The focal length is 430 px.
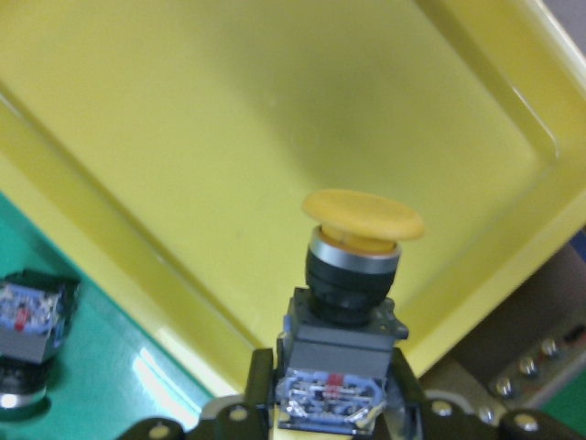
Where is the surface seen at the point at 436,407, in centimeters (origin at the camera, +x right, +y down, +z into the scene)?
(3.7, 4.9, 11.1)

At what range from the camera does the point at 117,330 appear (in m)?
0.25

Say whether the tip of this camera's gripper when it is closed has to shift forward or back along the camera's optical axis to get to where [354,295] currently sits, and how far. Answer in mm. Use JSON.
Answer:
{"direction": "back", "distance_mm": 32}

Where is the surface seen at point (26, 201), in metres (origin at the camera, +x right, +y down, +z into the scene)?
(-0.133, -0.009, 0.211)

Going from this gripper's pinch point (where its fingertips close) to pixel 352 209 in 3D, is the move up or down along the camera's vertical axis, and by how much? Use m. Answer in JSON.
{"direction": "up", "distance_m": 0.061}

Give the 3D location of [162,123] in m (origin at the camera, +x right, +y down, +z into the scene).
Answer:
(-0.074, -0.054, 0.238)

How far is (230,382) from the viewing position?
0.23m

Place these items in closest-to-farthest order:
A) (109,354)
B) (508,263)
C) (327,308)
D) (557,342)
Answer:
(327,308), (557,342), (508,263), (109,354)

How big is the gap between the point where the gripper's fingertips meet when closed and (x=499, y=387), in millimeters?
103

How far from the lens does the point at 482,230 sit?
25.4cm

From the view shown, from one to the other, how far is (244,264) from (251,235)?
0.059 ft

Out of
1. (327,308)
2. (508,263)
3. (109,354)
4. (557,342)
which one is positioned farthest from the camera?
(109,354)

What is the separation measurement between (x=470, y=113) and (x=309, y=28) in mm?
103

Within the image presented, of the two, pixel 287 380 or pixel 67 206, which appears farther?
pixel 67 206

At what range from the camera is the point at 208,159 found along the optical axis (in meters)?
0.24

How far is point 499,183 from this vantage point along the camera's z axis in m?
0.25

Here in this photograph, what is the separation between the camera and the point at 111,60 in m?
0.23

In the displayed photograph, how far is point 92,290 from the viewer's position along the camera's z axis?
0.25 m

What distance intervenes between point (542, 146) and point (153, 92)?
0.740 ft

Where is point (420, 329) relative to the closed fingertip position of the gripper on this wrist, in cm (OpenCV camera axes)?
(5.9, 0.4, 7.9)

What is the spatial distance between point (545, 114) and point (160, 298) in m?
0.24

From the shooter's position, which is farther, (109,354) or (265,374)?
(109,354)

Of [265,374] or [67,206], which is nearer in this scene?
[265,374]

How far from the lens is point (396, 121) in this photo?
9.62 inches

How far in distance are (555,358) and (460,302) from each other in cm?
5.0

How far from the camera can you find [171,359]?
0.823ft

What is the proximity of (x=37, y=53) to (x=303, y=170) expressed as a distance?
15.8 centimetres
